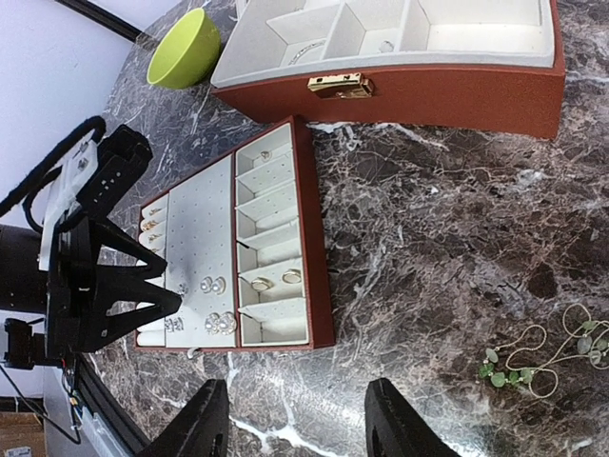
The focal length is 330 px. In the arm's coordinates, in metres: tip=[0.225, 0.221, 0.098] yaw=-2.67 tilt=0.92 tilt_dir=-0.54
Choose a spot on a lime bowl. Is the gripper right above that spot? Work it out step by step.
Lime bowl: pixel (186, 52)
Spot straight below the gripper: (392, 362)
Gap right in the image ≈ -0.173 m
Gap up in the image ≈ 0.296 m
Image right, in the arm's axes = (cos(yaw), sin(yaw)) = (cos(-2.67), sin(-2.67)) = (-0.891, -0.454)
Image up, in the arm's axes = (-sin(yaw), cos(yaw)) = (0.454, -0.891)
Move = gap right × image right + gap up × image up = -0.173 × (-0.891, -0.454) + 0.296 × (0.454, -0.891) = (0.289, -0.185) m
Target = tip + move = (0.225, 0.221) + (0.289, -0.185) = (0.514, 0.036) m
Length of the move = √(0.289² + (-0.185)²) = 0.343 m
Lined up (within 0.02 m)? 0.343 ≥ 0.02, so no
